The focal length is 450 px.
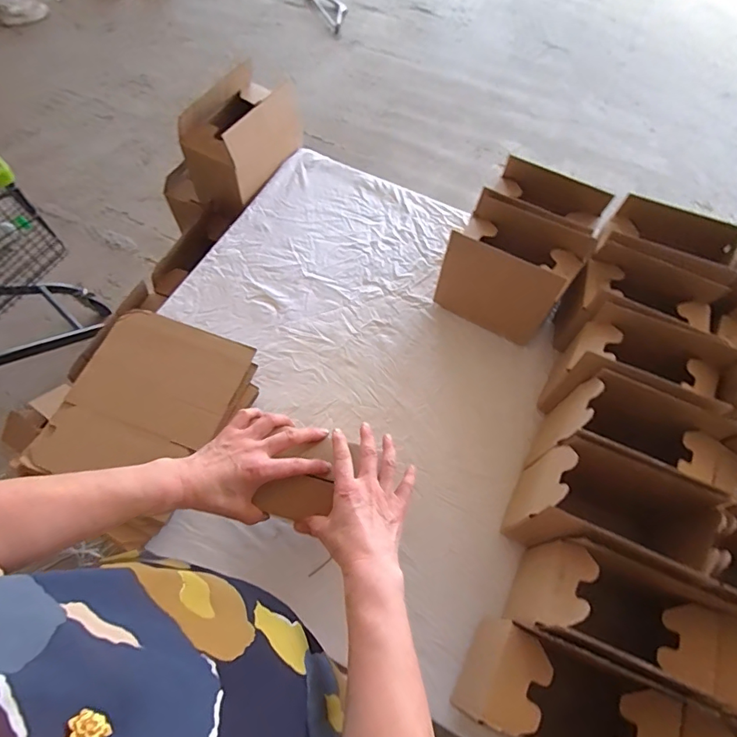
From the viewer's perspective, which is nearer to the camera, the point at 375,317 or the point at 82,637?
the point at 82,637

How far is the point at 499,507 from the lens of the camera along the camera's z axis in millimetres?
694

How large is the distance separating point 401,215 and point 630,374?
1.828ft

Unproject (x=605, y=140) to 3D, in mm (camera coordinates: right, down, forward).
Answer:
(1170, -1129, 2211)

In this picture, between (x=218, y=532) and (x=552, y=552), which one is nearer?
(x=552, y=552)

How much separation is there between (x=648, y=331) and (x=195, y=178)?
2.996 ft

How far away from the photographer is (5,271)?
1.21 meters

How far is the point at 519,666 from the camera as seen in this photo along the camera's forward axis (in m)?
0.49

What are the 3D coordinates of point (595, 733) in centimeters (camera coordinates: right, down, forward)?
(25.3, 40.6, 49.7)

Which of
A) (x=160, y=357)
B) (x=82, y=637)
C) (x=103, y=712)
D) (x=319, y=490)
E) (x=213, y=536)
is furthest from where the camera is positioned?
(x=160, y=357)

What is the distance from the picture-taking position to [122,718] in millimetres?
209

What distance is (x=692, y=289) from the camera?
2.261ft

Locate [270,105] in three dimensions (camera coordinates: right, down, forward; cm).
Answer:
(-19.5, -52.1, 88.7)

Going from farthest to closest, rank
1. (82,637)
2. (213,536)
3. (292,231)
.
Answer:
(292,231) → (213,536) → (82,637)

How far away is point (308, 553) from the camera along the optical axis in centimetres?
65.3

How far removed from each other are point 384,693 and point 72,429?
597 mm

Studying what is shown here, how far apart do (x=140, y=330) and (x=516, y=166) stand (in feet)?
2.29

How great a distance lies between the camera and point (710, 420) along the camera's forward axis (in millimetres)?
593

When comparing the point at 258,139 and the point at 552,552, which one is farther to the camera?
the point at 258,139

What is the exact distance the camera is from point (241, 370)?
723 millimetres

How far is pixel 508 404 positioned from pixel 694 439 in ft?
0.85

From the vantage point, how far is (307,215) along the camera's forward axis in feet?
3.09

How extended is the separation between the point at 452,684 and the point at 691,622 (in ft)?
0.98
